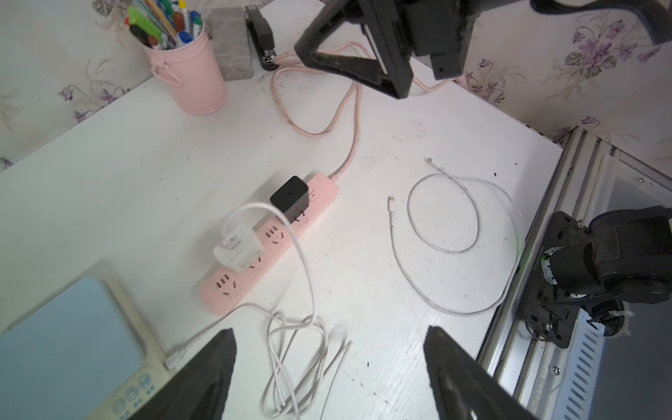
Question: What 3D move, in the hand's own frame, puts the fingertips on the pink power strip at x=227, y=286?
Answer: Left: 133 mm, down: 132 mm, forward: 163 mm

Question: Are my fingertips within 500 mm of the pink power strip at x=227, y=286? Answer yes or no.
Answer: Yes

